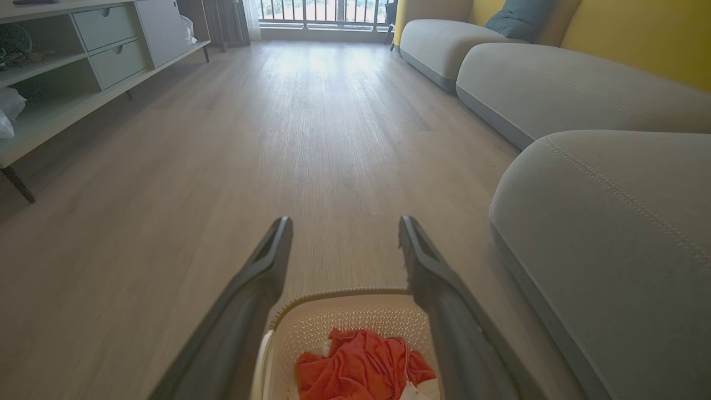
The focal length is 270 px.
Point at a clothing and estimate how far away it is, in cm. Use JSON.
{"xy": [361, 373], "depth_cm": 41.1}
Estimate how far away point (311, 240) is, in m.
0.74
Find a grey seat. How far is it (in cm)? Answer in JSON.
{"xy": [601, 204], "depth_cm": 40.7}
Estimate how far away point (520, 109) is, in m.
1.12
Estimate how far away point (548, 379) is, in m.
0.49
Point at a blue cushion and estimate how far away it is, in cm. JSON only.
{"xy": [519, 20], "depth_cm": 162.7}
